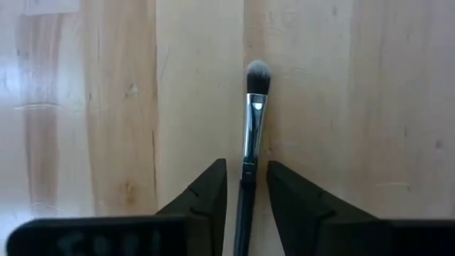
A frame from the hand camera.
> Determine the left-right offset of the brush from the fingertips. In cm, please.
0.3 centimeters right
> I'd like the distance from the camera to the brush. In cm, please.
10.4 centimeters
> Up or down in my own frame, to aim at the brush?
Up
